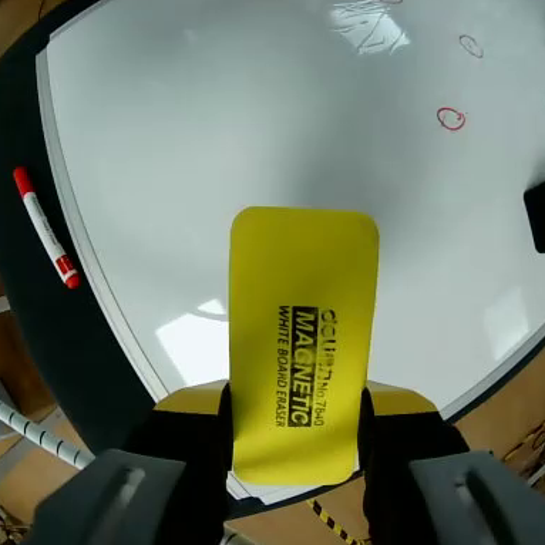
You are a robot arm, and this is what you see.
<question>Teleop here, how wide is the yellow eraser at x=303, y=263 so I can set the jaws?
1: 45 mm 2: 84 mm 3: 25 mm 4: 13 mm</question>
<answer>1: 45 mm</answer>
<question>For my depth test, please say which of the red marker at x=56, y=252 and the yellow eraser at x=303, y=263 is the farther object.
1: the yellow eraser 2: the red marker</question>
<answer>2: the red marker</answer>
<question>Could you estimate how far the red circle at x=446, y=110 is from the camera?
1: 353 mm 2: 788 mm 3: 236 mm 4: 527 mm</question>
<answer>3: 236 mm</answer>
